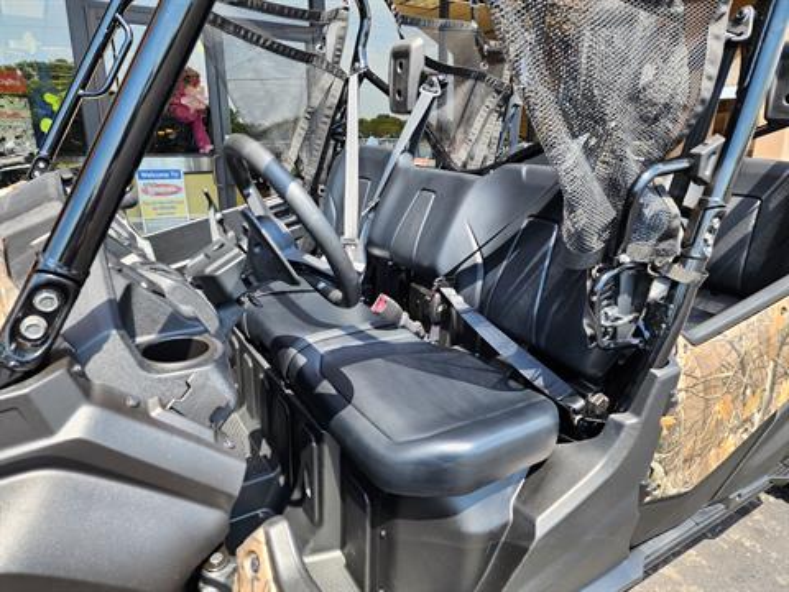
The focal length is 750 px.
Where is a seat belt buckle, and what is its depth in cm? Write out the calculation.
Pixel: (396, 314)
Endpoints: (375, 300), (426, 336)
Apparent span = sqrt((426 - 375)^2 + (336 - 300)^2) = 62 px
Real span ≈ 15.6 cm
Distance = focal length * real span / apparent span = 750 * 15.6 / 62 = 188.7 cm
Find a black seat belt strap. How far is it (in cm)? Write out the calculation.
Pixel: (515, 354)
Endpoints: (439, 288), (579, 410)
Apparent span = sqrt((579 - 439)^2 + (410 - 288)^2) = 186 px
Real span ≈ 40.0 cm
Distance = focal length * real span / apparent span = 750 * 40.0 / 186 = 161.3 cm
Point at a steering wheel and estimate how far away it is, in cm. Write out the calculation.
Pixel: (298, 204)
Endpoints: (232, 135), (359, 296)
Apparent span = sqrt((359 - 232)^2 + (296 - 135)^2) = 205 px
Real span ≈ 35.2 cm
Distance = focal length * real span / apparent span = 750 * 35.2 / 205 = 128.8 cm
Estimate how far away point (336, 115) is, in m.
2.56
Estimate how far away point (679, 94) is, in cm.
125.9
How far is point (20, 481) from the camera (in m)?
0.98
